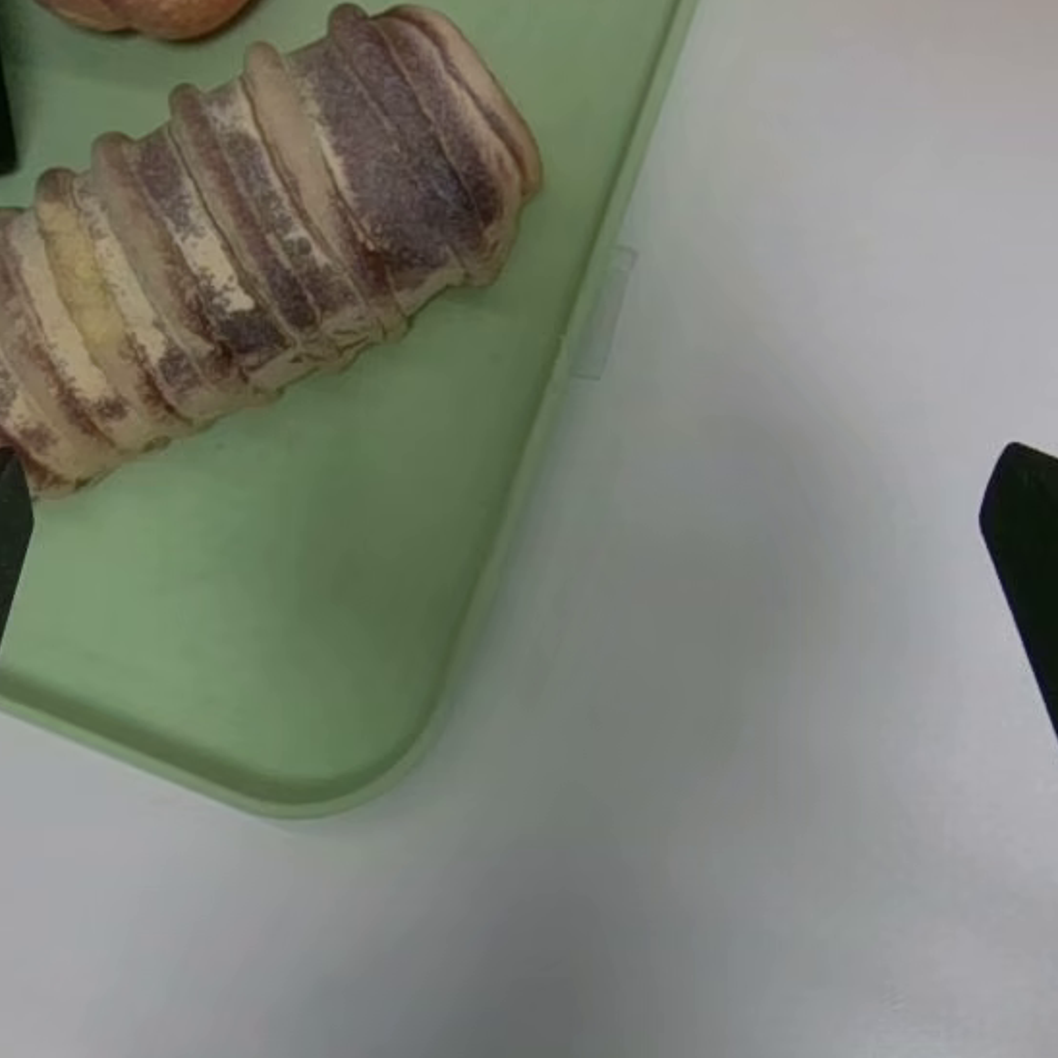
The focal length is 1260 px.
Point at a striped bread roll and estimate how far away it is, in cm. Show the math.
Location: (207, 265)
Opposite edges: (126, 137), (275, 394)
Apparent size = √((275 − 126)² + (394 − 137)²) = 297 px
Actual size ≈ 6.3 cm
Distance = focal length × actual size ÷ apparent size = 1260 × 6.3 ÷ 297 = 26.7 cm
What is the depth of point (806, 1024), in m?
0.23
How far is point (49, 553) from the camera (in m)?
0.29
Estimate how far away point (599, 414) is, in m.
0.27
